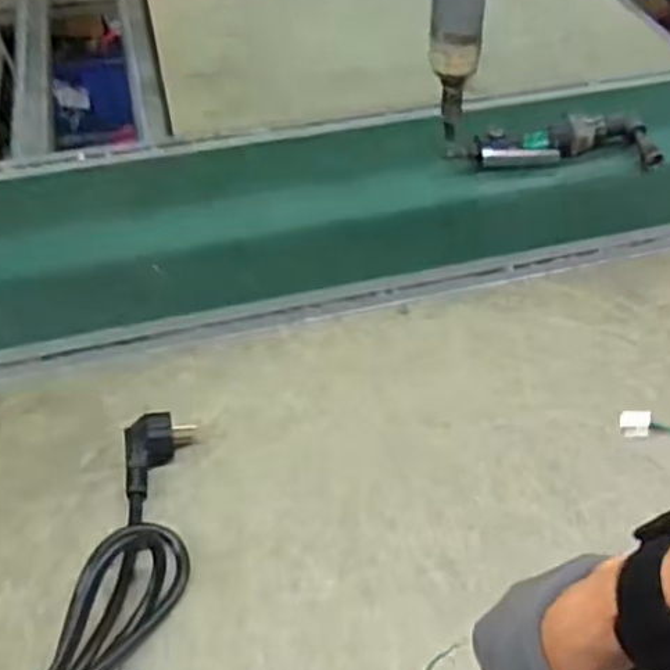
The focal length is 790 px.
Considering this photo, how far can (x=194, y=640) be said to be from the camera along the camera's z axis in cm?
52.9

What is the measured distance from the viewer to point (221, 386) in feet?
2.320

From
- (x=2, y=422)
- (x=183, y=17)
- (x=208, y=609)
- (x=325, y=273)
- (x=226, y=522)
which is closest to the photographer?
(x=208, y=609)

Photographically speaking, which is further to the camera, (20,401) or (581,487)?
(20,401)

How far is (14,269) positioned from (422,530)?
53.1 cm

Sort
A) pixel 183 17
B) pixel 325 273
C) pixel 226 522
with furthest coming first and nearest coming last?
pixel 183 17
pixel 325 273
pixel 226 522

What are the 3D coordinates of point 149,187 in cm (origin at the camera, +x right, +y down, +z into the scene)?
(-19.2, -15.0, 92.6)

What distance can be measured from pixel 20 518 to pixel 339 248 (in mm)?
418

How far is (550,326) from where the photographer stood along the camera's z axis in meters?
0.720

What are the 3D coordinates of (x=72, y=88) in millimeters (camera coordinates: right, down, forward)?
(-740, -694, 2603)

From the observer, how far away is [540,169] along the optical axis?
37.30 inches

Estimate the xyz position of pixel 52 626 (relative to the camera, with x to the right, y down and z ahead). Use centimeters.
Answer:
(-19.0, 20.0, 55.0)

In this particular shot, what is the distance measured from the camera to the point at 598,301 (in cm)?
74.2

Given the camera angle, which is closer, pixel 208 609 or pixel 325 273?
pixel 208 609

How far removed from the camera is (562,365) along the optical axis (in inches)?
26.81

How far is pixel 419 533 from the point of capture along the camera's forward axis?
0.567 meters

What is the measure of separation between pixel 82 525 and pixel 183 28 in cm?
88.5

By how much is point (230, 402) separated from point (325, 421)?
84 mm

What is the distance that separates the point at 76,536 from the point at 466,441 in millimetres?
300

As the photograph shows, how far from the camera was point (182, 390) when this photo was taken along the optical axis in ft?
2.329

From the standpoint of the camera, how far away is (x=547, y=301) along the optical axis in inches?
29.45

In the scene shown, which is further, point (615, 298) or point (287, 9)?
point (287, 9)

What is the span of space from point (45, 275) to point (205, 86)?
0.404m
